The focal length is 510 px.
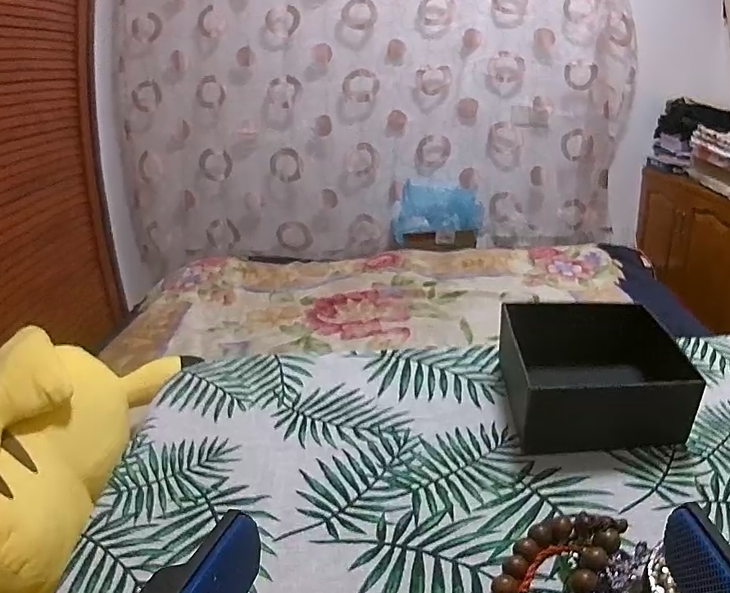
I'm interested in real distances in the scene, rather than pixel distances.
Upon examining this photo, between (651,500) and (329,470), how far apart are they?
212 millimetres

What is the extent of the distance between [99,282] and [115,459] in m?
0.749

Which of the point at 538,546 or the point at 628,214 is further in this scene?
the point at 628,214

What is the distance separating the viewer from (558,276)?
4.586ft

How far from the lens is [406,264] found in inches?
58.29

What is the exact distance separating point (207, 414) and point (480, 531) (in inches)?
9.39

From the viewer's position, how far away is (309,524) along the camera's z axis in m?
0.278

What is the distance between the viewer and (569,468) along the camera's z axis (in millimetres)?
297

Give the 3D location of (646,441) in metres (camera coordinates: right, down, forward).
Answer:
(0.193, 0.098, 0.300)

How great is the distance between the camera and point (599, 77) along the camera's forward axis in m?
1.902

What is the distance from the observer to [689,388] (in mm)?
278

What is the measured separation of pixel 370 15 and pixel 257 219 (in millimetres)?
997

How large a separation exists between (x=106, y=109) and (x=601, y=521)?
243.2cm

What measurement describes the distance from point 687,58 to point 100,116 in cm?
268.7

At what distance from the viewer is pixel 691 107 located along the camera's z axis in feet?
5.727

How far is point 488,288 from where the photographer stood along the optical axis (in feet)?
4.331

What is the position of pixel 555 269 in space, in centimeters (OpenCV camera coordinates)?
(55.4, -8.8, 141.6)

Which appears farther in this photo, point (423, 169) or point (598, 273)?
point (423, 169)

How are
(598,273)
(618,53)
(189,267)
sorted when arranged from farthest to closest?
(618,53)
(189,267)
(598,273)

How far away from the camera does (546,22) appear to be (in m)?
1.852

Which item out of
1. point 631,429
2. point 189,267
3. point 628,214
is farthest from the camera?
point 628,214

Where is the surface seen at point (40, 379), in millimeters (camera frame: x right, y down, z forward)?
(-427, 86, 551)

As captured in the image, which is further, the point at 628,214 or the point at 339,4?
the point at 628,214
